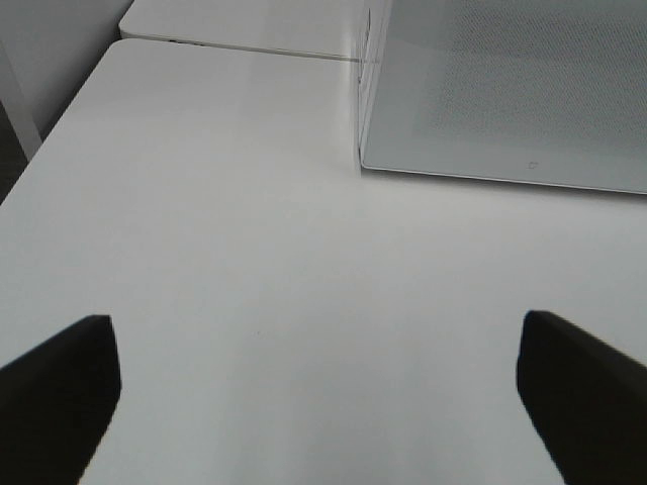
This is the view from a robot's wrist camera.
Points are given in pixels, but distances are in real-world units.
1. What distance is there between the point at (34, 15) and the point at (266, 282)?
39.2 cm.
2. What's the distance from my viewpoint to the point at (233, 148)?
53.6 cm.
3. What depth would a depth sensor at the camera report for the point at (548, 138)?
45.7 cm.
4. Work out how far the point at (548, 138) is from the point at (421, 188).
12.3 cm.
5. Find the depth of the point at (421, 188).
50.5 cm.
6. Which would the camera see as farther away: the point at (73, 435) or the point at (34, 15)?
The point at (34, 15).
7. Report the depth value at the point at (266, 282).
42.0 cm.
